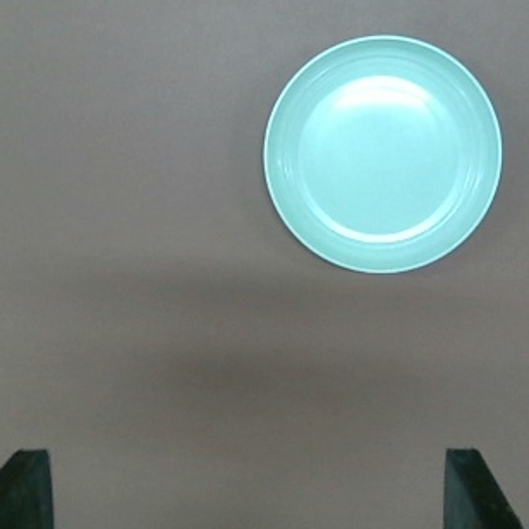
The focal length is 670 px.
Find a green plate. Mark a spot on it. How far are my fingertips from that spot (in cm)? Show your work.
Where the fingertips would meet: pixel (250, 463), depth ~ 16.4 cm
Green plate: pixel (383, 131), depth ~ 57.1 cm
Ahead = object depth - fingertip depth = 57.1 - 16.4 = 40.7 cm
Right of the fingertips ~ 8.9 cm
Down from the fingertips ~ -13.1 cm
Distance = sqrt(ahead**2 + right**2 + down**2) = sqrt(40.7**2 + 8.9**2 + (-13.1)**2) = 43.7 cm
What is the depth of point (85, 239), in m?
0.591
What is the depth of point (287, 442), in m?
0.610
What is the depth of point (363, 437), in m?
0.609
